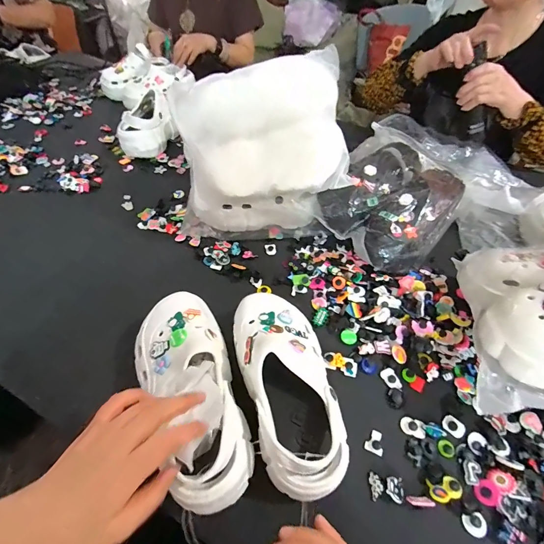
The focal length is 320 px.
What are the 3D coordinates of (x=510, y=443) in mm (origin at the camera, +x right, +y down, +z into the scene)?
(301, 216, 406)

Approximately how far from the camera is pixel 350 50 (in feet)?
7.69

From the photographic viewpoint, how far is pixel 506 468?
1.271 ft

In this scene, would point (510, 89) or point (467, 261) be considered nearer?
point (467, 261)

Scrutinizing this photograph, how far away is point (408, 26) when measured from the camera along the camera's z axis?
5.864 feet

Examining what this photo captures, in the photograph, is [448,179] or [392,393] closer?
[392,393]

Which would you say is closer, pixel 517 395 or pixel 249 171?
pixel 517 395

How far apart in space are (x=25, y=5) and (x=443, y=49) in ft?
6.01

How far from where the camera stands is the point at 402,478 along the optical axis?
38.6 centimetres

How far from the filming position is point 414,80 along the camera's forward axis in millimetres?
823

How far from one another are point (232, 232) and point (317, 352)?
1.064 feet

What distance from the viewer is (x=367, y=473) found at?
38.6cm

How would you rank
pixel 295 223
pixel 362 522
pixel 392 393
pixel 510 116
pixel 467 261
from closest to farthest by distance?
pixel 362 522 < pixel 392 393 < pixel 467 261 < pixel 295 223 < pixel 510 116

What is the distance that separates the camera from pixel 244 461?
0.34 metres

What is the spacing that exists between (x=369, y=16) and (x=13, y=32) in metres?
1.89

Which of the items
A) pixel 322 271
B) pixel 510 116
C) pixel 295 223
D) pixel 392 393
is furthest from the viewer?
pixel 510 116

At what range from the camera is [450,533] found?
35.4 cm

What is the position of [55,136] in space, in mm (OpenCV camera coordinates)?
(-591, -369, 877)

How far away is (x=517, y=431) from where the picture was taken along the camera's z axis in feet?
1.36

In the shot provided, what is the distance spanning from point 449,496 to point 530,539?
0.271ft

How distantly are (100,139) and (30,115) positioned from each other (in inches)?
11.09

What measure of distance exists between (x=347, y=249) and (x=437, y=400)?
0.985 ft

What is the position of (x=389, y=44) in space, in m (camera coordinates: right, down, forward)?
(0.674, -1.311, 1.852)
